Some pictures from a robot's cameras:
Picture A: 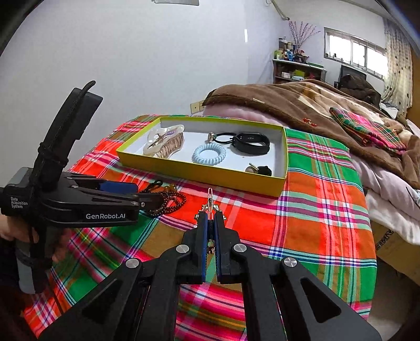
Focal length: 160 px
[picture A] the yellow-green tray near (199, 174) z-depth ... 214 mm
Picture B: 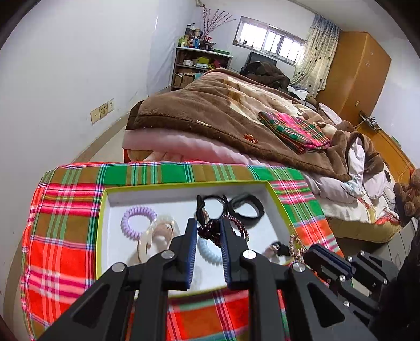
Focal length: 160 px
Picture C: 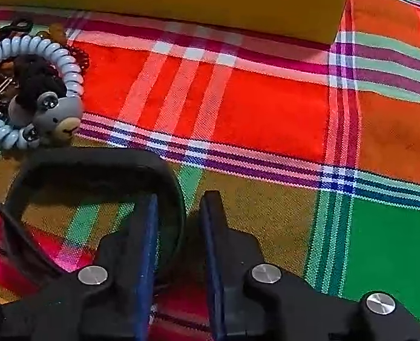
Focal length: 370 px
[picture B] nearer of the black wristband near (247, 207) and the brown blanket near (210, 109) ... the black wristband
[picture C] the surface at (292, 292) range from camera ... 76 mm
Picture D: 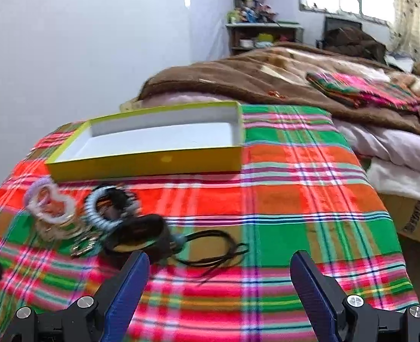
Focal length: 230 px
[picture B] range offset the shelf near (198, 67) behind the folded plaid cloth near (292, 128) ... 1162 mm
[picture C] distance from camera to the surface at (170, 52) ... 168 mm
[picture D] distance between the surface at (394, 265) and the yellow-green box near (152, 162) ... 268 mm
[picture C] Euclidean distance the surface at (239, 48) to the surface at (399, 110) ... 81 mm
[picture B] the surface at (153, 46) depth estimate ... 1194 mm
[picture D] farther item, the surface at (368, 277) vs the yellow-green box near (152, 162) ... the yellow-green box near (152, 162)
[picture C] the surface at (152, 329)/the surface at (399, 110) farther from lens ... the surface at (399, 110)
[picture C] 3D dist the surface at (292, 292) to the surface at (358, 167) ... 79 mm
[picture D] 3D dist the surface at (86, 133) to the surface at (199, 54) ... 1714 mm
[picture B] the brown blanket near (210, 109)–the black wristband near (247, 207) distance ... 353 mm
